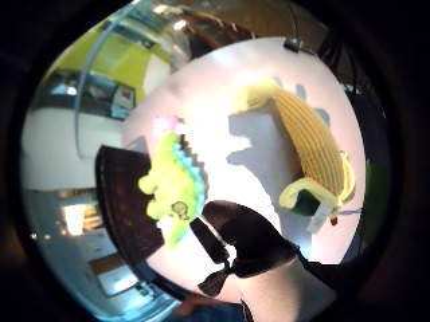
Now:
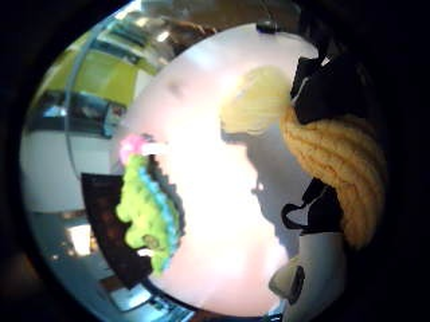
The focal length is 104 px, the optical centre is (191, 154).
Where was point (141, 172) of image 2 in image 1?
[176, 147]
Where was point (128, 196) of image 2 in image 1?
[160, 168]
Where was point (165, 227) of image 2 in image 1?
[196, 195]
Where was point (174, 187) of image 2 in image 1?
[202, 164]
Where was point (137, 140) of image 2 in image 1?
[173, 120]
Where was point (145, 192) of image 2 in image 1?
[180, 164]
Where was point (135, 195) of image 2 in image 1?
[170, 166]
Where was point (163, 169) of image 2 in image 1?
[192, 149]
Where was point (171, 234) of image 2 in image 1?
[199, 202]
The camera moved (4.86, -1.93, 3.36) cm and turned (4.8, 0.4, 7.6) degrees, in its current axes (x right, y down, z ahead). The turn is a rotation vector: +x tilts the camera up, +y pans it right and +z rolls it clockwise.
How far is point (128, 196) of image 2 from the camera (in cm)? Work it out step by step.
In image 1: (160, 168)
Lens distortion: too large to triangulate
Depth by eye: about 13.3 cm
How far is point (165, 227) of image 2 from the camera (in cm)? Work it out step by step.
In image 1: (196, 195)
Lens distortion: too large to triangulate
Depth by eye: about 11.2 cm
